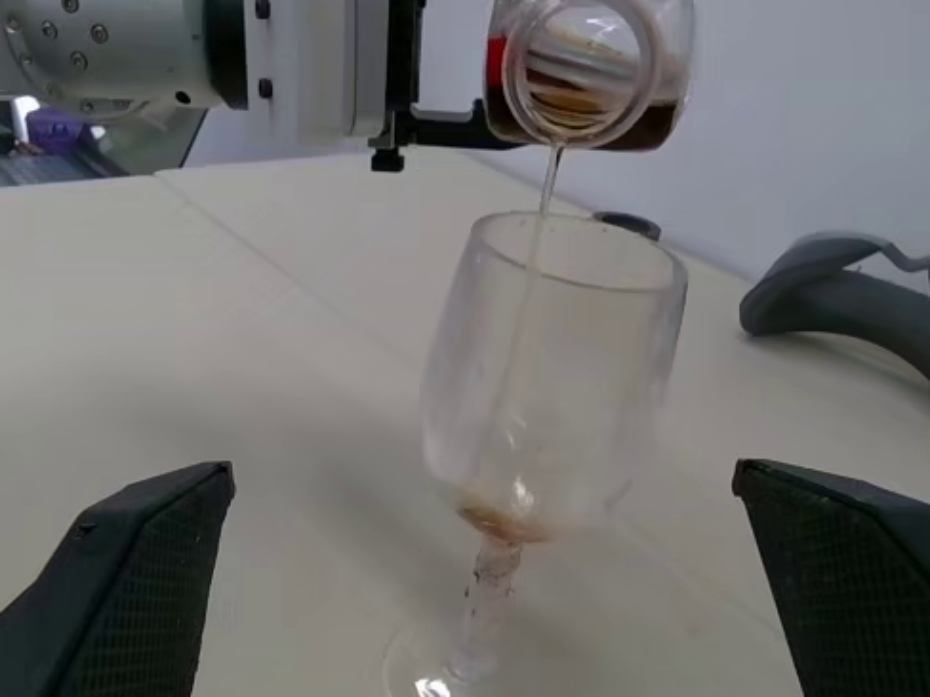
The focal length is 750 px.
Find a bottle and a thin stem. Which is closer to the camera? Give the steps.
Bottle: at (591, 52), depth ≈ 18.1 cm
Thin stem: at (488, 595), depth ≈ 26.8 cm
Compare the depths: 18.1 < 26.8
Closer: bottle
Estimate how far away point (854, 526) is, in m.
0.077
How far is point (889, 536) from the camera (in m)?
0.072
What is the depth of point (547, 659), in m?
0.298
